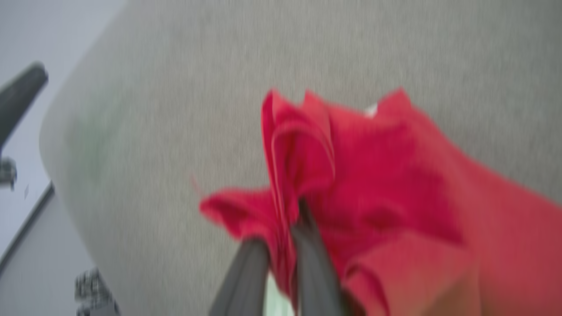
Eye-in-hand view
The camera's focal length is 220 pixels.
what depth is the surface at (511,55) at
15.1cm.
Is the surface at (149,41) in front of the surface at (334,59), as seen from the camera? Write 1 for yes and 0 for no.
0
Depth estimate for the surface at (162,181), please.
20.8cm.
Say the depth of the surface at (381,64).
17.4cm.
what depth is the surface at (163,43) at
28.1cm.
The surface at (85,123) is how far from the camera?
28.7cm.
